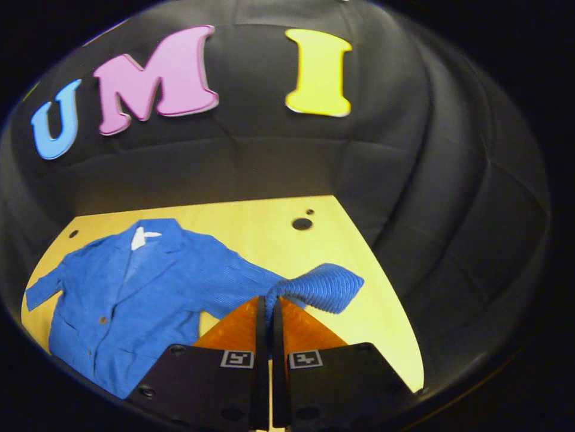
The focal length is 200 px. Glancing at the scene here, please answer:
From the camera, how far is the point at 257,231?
459 millimetres

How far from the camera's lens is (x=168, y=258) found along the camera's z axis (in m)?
0.35

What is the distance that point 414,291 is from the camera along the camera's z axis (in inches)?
24.81

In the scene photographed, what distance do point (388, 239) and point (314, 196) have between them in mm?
391

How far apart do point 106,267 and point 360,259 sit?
59.9 cm

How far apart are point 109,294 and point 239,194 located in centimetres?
46.8

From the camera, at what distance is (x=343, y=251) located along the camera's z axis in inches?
15.83

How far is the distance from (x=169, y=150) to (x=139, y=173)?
141 mm

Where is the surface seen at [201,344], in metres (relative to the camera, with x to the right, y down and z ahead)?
(-0.040, 0.072, 0.068)

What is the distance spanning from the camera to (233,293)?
0.31 meters

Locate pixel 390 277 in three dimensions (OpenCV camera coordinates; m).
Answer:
(0.475, 0.302, 0.737)

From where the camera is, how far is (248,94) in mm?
339

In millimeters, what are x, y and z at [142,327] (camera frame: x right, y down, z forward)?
(-235, 215, 201)

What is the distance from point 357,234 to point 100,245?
72.9 centimetres

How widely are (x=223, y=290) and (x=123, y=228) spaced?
0.45 metres

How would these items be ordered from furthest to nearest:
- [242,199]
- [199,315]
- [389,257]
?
[389,257]
[242,199]
[199,315]

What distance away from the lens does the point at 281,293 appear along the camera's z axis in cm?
13.8

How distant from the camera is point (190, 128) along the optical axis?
1.230 ft

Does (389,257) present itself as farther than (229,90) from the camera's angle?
Yes

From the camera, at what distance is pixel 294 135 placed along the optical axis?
43.5 centimetres

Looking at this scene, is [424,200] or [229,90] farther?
[424,200]

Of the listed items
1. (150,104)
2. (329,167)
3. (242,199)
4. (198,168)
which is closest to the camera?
(150,104)

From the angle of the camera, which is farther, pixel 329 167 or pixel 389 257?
pixel 389 257
